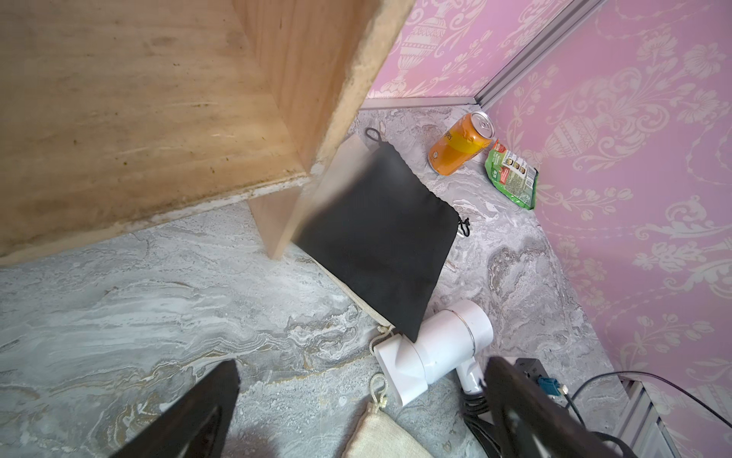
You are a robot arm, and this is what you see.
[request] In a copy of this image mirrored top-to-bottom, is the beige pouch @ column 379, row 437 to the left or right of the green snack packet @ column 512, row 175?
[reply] left
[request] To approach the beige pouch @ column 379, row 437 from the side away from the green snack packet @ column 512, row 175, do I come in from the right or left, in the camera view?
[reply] left
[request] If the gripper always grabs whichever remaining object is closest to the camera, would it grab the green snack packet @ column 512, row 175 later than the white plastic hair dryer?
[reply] yes
